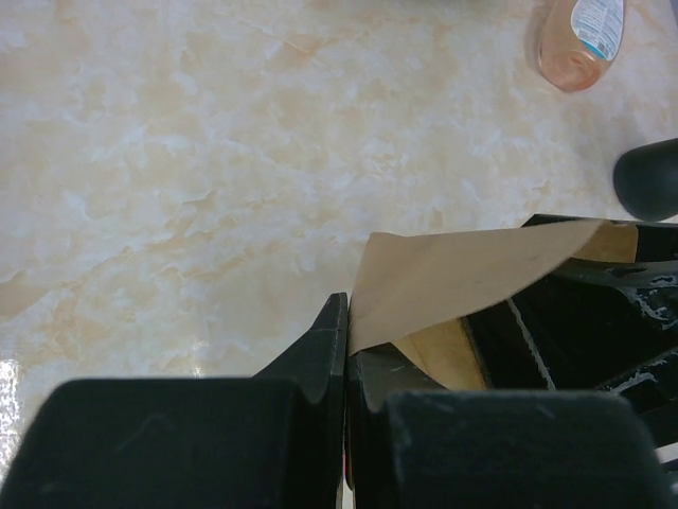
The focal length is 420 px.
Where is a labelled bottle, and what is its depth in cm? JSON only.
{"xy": [583, 32], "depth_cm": 43.5}
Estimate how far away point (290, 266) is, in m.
0.352
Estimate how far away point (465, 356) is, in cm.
15.6
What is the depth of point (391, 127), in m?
0.405
